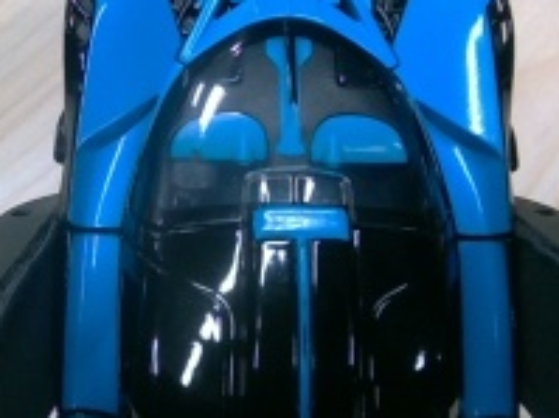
### What distance is there between the spot at column 394, row 144 and the blue-and-black toy car near column 290, row 206? No need to be exact. Answer in a sentence.
The blue-and-black toy car near column 290, row 206 lies at a distance from the spot at column 394, row 144 of about 17 mm.

### Is the separation between the spot at column 394, row 144 and the camera under 130 mm? (yes/no)
yes

### The blue-and-black toy car near column 290, row 206 — depth? No need to be exact. Answer in a sentence.
Seen from the camera, the blue-and-black toy car near column 290, row 206 lies at a depth of 76 mm.

